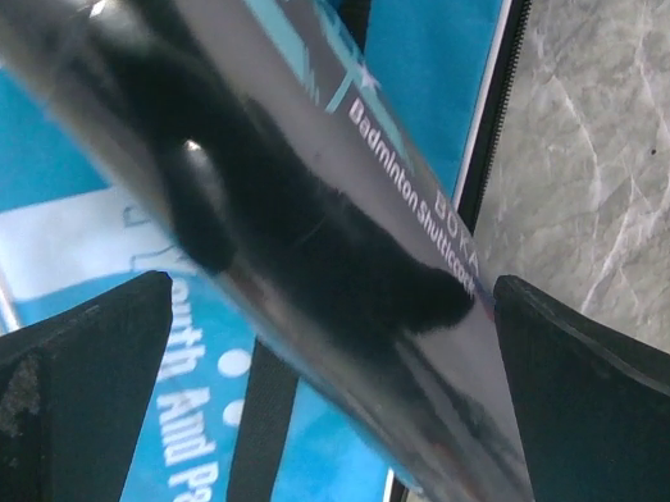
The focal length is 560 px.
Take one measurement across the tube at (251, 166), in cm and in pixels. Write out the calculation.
Physical size ≈ 6.3 cm
Edges: (177, 238), (364, 60)
Apparent size = √((364 − 177)² + (238 − 60)²) = 258 px
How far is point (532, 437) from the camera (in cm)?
11.7
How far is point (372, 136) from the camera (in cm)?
13.4
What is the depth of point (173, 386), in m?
0.197
